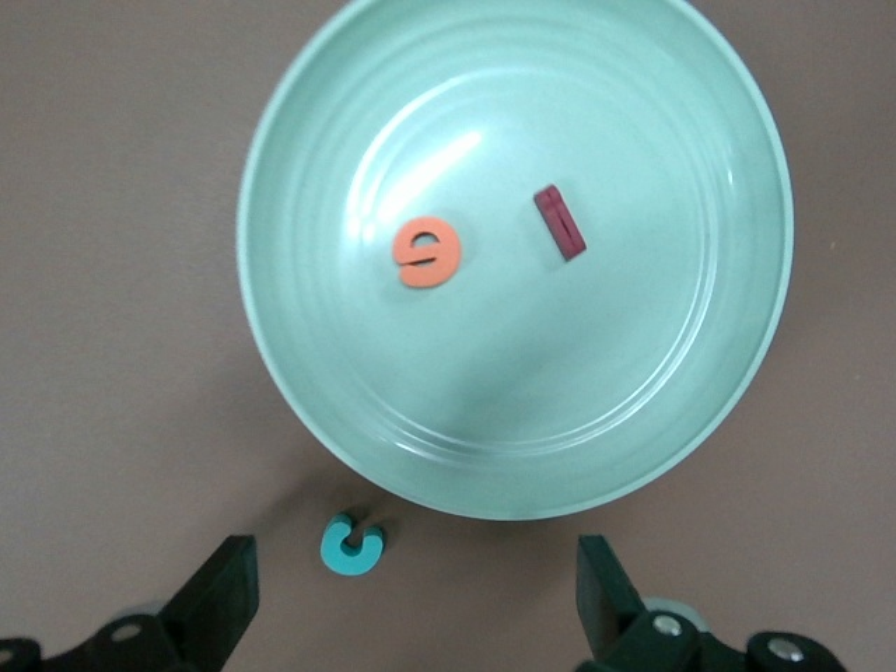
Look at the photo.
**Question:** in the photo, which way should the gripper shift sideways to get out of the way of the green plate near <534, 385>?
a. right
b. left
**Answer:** b

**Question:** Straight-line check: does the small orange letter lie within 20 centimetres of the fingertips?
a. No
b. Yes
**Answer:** b

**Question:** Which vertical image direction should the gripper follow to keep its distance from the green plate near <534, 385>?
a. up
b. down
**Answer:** b

